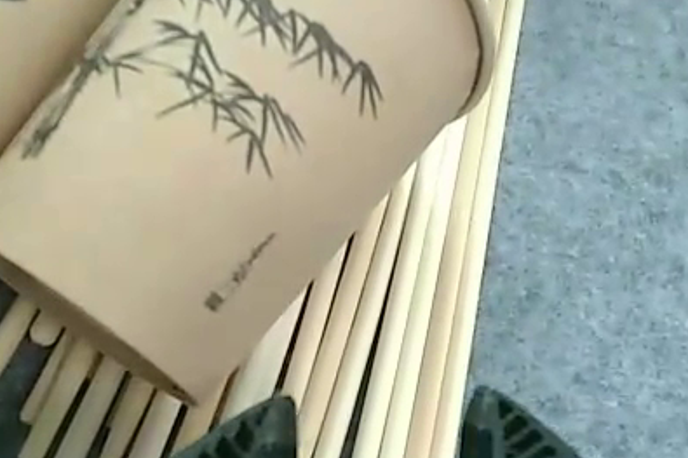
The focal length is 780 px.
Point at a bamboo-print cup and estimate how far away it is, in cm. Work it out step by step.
Position in the image: (300, 37)
Endpoints: (115, 21), (371, 205)
Size in pixels = sqrt((371 - 115)^2 + (205 - 21)^2) = 315 px
Real size ≈ 5.4 cm
Distance = focal length * real size / size in pixels = 780 * 5.4 / 315 = 13.4 cm
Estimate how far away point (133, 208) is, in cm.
11.9
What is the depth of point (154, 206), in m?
0.120
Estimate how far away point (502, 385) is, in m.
0.180
